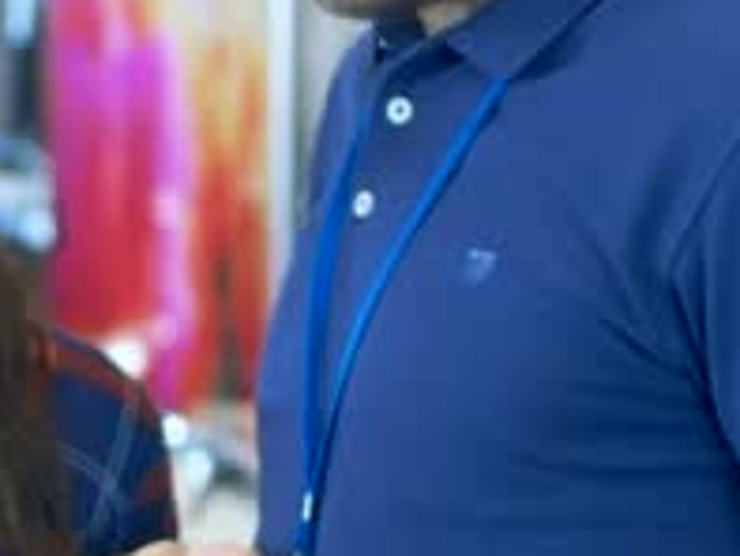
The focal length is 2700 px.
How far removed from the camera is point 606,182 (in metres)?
1.36

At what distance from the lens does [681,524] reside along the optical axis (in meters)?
1.37

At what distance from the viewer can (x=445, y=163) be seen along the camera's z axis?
148cm

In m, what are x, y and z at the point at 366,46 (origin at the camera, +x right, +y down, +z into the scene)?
(0.00, -0.14, 1.69)

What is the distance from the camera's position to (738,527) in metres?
1.37

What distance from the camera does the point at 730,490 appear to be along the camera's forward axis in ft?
4.48

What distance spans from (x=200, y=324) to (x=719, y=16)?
2.55 meters

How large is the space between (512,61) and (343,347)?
19 cm

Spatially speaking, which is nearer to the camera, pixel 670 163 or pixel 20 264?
pixel 670 163

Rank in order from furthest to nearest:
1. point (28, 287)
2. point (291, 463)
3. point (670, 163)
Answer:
point (28, 287)
point (291, 463)
point (670, 163)

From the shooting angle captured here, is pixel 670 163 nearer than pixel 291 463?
Yes

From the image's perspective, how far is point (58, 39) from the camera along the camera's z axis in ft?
15.5

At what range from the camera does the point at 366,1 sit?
4.84 ft

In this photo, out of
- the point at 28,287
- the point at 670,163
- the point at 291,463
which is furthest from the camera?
the point at 28,287

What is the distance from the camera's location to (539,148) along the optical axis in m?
1.42

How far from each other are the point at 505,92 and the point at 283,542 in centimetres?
31

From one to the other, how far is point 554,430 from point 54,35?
3497 millimetres

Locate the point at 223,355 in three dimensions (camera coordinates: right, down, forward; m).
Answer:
(-0.20, 0.11, 3.77)

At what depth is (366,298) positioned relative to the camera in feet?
4.90

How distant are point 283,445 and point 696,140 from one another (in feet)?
1.24

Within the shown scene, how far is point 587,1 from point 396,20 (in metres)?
0.16

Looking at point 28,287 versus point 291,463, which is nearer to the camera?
point 291,463

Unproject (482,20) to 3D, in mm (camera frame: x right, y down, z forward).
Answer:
(62, -142, 1493)
